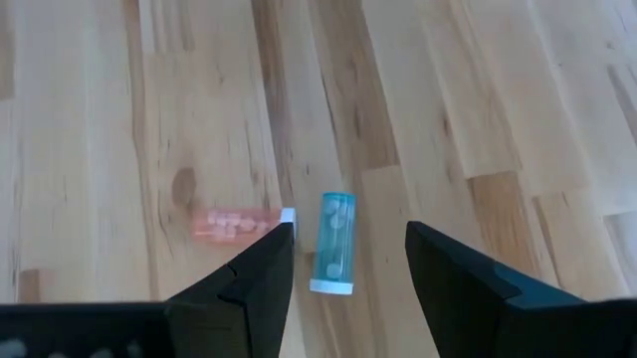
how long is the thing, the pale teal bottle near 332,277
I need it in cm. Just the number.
6.2

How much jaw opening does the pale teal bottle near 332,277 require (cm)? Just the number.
2.2

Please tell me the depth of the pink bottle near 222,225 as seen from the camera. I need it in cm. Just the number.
21.9

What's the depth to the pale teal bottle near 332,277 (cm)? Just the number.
19.4

